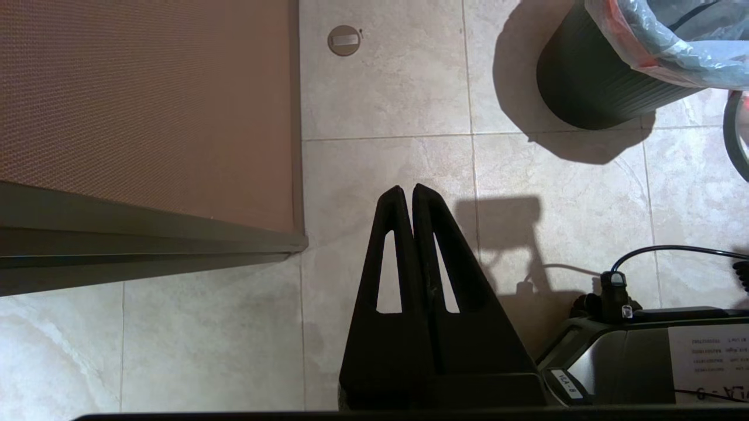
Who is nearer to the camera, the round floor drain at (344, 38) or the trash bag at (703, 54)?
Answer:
The trash bag
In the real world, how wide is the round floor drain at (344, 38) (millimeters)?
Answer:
59 mm
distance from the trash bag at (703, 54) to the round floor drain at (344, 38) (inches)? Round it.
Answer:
21 in
